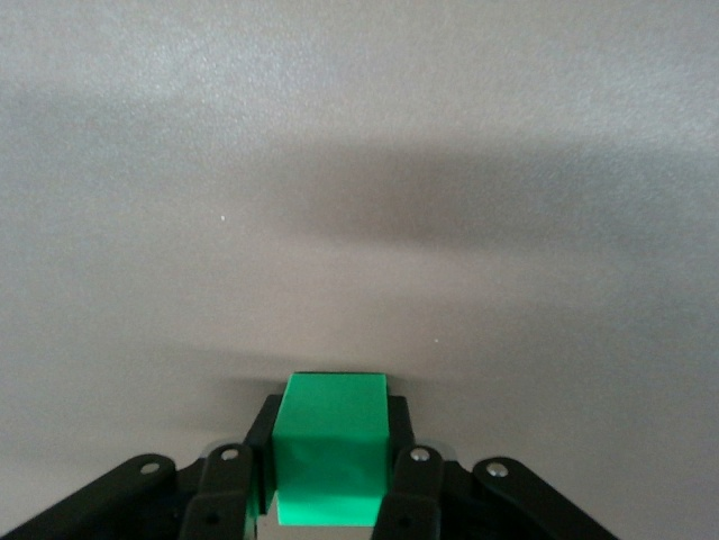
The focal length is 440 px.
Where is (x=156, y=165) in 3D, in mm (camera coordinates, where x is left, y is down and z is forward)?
(67, -35, 140)

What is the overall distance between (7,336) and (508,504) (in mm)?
178

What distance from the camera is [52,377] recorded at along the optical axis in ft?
0.538

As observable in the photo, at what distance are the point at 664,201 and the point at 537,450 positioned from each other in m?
0.100

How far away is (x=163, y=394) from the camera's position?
0.164m

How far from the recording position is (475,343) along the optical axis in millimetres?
154

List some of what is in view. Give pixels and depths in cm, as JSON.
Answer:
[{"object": "green cube", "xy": [330, 466], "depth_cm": 12.9}]

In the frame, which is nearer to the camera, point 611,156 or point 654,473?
point 611,156

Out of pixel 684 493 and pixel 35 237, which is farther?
pixel 684 493

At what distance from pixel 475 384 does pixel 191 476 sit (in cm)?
9.8

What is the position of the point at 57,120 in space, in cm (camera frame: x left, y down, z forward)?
(9.6, -4.9, 13.6)

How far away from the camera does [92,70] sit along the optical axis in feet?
0.433

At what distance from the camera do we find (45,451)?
6.84 inches

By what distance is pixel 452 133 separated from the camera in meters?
0.134

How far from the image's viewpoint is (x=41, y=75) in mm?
133

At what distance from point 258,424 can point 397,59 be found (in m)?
0.120

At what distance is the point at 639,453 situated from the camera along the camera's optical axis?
0.165 metres

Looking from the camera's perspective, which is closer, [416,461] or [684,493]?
[416,461]
